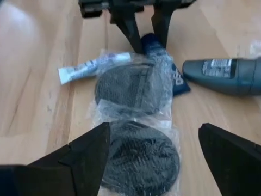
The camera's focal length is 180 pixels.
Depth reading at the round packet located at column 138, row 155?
6.9 in
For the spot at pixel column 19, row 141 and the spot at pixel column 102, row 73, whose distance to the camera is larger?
the spot at pixel column 102, row 73
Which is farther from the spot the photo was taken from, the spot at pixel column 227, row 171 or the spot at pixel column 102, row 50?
the spot at pixel column 102, row 50
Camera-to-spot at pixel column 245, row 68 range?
7.8 in
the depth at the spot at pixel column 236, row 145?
2.8 in
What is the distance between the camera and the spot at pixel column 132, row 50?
11.2 in
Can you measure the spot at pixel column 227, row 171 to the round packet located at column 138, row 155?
4.3 in
